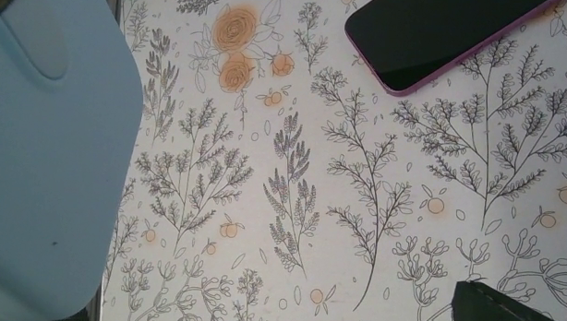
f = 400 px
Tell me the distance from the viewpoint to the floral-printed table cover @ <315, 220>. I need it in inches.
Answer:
About 10.1 inches.
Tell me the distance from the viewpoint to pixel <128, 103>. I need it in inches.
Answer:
About 3.6 inches.
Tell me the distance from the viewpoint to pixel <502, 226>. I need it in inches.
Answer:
About 8.6 inches.
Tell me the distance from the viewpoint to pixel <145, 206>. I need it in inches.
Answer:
About 12.1 inches.
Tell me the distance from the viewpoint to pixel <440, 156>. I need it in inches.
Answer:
About 9.4 inches.
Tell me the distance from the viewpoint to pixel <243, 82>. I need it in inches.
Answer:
About 11.9 inches.
